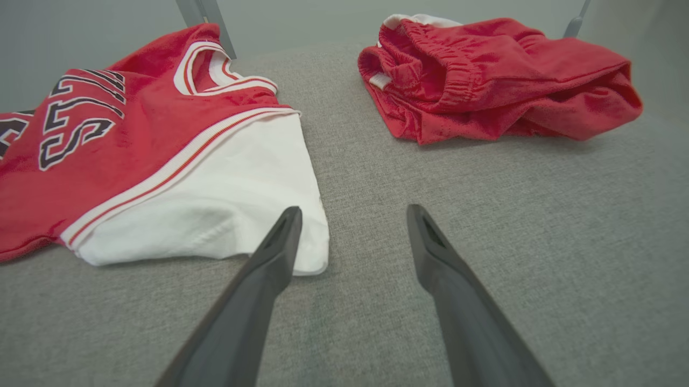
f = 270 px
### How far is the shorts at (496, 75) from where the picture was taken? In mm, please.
154

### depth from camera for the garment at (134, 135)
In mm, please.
212

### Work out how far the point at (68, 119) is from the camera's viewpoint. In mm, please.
201

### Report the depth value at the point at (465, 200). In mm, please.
157

